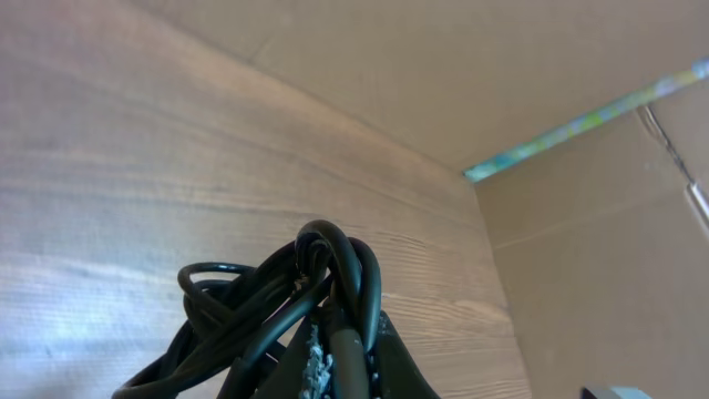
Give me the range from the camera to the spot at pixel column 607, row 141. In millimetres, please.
837 mm

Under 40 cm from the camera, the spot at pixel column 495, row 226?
no

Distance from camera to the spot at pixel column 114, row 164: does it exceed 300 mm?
yes

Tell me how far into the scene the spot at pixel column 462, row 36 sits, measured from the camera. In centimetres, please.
61.5 cm

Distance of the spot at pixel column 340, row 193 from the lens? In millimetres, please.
643 mm

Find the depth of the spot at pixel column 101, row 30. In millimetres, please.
450 mm

